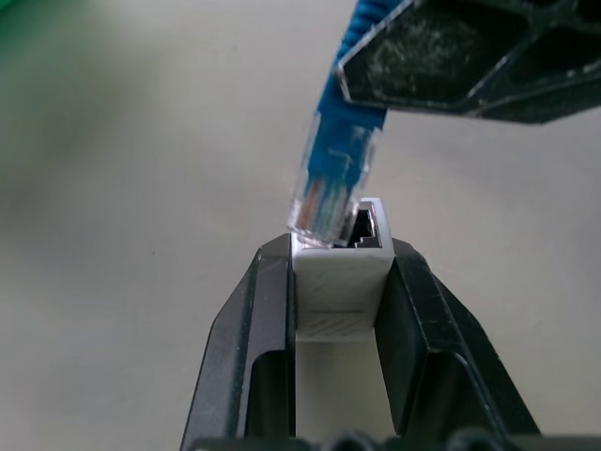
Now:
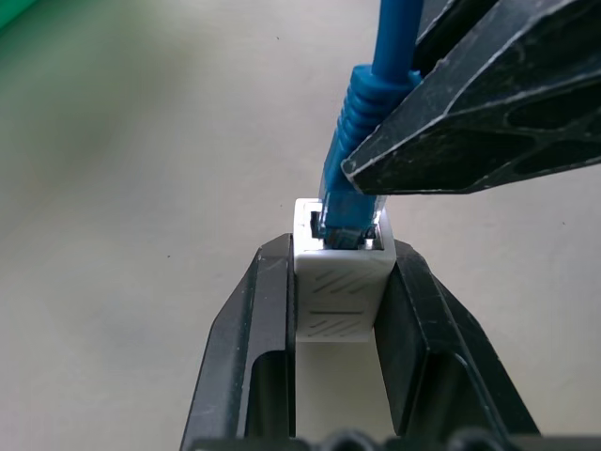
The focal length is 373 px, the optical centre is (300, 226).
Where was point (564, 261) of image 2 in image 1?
[511, 203]
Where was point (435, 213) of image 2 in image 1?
[393, 171]
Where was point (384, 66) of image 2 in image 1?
moved
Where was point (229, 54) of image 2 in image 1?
[179, 43]
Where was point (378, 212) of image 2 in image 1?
moved
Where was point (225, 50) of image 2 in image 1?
[174, 40]
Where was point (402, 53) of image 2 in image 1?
out of view
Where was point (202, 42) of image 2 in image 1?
[150, 34]
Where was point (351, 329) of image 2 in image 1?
on the gripper
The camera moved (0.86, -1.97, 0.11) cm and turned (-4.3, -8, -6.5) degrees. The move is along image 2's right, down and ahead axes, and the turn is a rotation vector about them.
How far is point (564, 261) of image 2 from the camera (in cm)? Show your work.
Same point in image 1: (511, 203)
Lens distortion: small
Corrected for the turn = (511, 203) rotated by (4.3, 8, 6.5) degrees = (591, 201)
Shift in y = 201 - 261 = -60 px
Pixels from centre = 201 - 226 = -25 px
Depth = (focal length × move down - pixels from centre × move ahead) / shift = (373 × (-1.97) - (-25) × 0.11) / (-60) = (-734.81 - (-2.75)) / (-60) = -732.06 / (-60) = 12.2 cm
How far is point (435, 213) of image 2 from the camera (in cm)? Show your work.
Same point in image 1: (393, 171)
Lens distortion: small
Corrected for the turn = (393, 171) rotated by (4.3, 8, 6.5) degrees = (460, 153)
Shift in y = 153 - 213 = -60 px
Pixels from centre = 153 - 226 = -73 px
Depth = (focal length × move down - pixels from centre × move ahead) / shift = (373 × (-1.97) - (-73) × 0.11) / (-60) = (-734.81 - (-8.03)) / (-60) = -726.78 / (-60) = 12.1 cm
